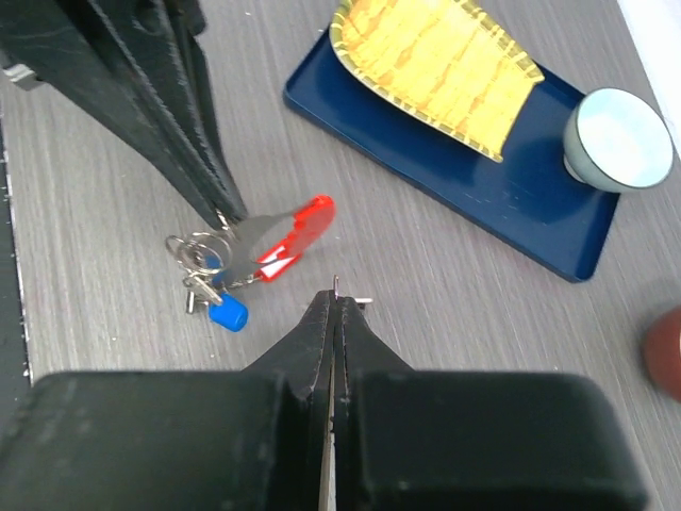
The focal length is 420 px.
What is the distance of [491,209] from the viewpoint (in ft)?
1.371

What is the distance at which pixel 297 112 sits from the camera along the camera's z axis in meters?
0.391

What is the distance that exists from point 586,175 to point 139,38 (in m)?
0.415

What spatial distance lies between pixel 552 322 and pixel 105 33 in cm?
42.1

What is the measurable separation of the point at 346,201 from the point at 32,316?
0.867 ft

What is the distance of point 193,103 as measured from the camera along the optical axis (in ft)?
0.457

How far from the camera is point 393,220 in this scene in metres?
0.392

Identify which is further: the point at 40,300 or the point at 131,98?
the point at 40,300

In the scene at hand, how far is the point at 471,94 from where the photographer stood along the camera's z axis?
1.392ft

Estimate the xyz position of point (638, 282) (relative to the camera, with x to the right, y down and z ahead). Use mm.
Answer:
(320, 30, 445)

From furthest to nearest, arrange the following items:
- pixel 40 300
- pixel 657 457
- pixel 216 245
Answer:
pixel 657 457, pixel 40 300, pixel 216 245

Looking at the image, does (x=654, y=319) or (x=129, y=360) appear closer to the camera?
(x=129, y=360)

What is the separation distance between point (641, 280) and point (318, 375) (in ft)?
1.616

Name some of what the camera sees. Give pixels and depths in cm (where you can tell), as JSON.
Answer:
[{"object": "pale green bowl", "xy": [623, 138], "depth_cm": 43.5}, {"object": "yellow mat", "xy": [436, 64], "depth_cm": 43.2}, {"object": "blue tag", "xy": [227, 314]}, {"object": "blue tray", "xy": [511, 202], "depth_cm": 42.6}, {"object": "keyring", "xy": [255, 243]}]

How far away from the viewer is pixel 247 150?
37.3cm

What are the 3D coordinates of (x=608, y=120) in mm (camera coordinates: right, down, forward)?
(279, -141, 433)

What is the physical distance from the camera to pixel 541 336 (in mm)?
402

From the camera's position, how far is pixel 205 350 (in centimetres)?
32.9
